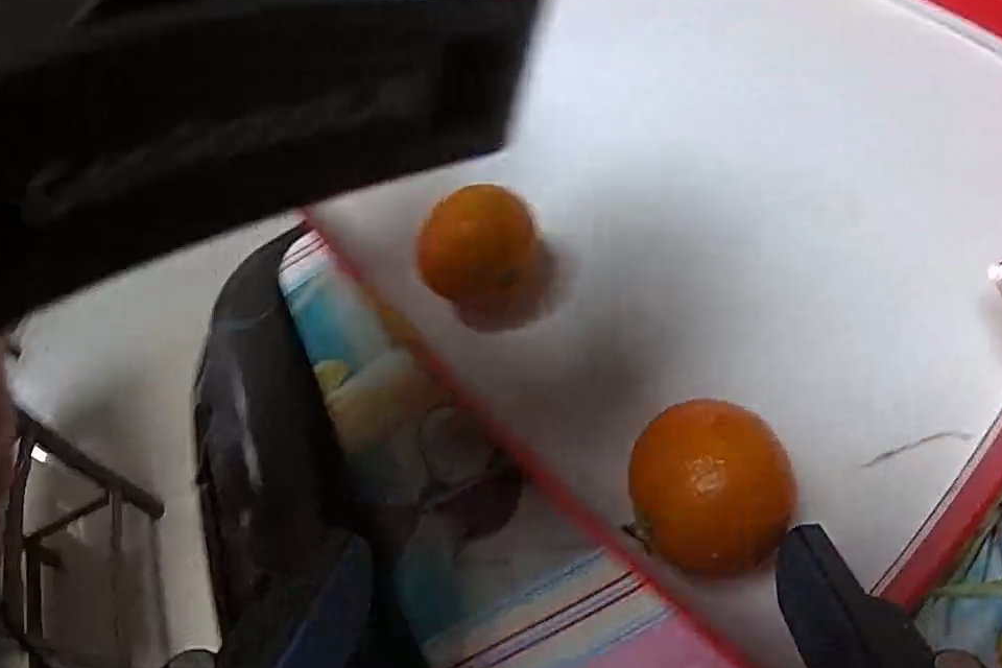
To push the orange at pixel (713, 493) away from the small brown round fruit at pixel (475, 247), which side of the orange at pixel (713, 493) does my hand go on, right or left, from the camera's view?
left

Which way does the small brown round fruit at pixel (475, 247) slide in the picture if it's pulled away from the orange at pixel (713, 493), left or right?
left

